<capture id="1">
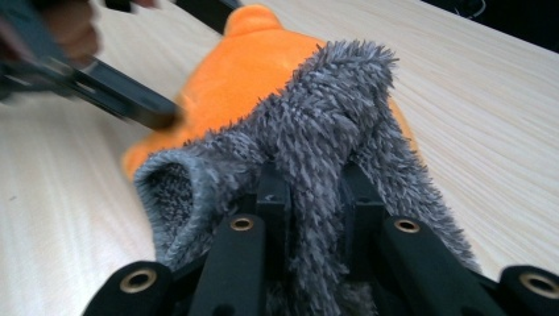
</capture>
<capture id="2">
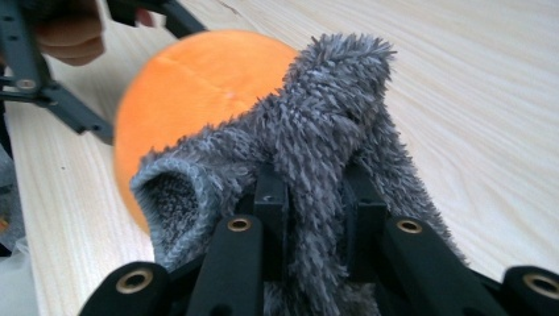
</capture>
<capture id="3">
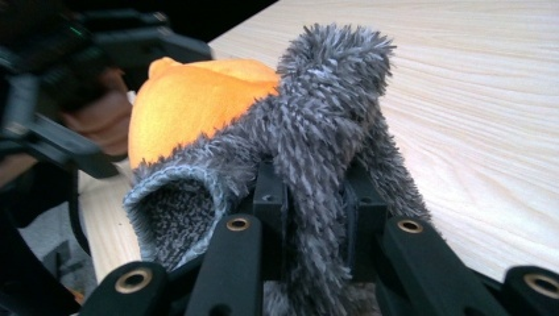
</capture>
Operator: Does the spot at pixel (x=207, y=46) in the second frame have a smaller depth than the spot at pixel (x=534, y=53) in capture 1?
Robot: yes
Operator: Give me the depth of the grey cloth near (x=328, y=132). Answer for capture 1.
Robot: 8.6 centimetres
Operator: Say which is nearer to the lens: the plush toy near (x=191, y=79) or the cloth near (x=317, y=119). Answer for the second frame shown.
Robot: the cloth
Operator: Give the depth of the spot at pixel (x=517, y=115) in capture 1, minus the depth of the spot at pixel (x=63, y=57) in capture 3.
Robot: 9.8 centimetres
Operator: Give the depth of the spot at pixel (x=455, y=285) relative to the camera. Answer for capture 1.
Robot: 5.1 centimetres
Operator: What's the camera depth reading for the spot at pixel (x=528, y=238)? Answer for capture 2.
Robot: 16.0 centimetres
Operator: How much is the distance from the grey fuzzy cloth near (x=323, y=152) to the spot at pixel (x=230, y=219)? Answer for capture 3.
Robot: 3.2 centimetres
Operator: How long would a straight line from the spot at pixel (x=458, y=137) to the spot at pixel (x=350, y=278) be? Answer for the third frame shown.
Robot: 19.2 centimetres
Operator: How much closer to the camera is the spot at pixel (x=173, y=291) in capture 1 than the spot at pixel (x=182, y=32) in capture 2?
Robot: 11.7 centimetres
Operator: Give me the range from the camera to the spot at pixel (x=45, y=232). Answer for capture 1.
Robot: 17.4 centimetres
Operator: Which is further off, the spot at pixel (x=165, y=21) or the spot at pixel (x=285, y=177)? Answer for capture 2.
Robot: the spot at pixel (x=165, y=21)
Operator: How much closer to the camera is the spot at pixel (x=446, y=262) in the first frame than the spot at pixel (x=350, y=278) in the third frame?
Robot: 2.0 centimetres
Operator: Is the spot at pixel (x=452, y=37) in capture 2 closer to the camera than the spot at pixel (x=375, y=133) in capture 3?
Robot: no
